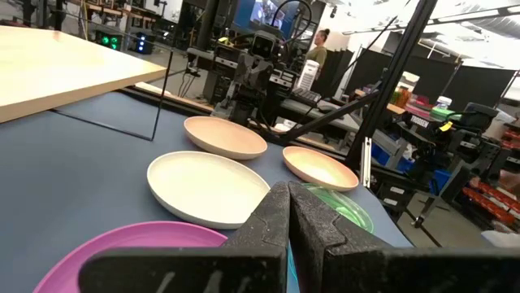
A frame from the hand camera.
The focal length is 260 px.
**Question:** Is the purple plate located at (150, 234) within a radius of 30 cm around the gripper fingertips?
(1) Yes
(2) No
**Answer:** 1

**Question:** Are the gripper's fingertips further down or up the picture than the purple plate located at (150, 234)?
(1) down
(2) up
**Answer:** 2

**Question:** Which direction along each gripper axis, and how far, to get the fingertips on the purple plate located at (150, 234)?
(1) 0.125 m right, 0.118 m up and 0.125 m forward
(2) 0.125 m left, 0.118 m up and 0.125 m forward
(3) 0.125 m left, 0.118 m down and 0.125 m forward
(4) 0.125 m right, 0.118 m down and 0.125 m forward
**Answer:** 3

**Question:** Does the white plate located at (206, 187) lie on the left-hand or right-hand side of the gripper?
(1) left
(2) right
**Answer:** 1

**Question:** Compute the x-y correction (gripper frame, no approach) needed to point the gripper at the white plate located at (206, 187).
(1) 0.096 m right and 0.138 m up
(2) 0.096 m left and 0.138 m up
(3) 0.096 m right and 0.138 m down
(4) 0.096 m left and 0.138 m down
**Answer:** 4

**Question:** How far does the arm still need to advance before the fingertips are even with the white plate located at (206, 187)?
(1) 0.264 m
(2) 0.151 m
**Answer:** 1

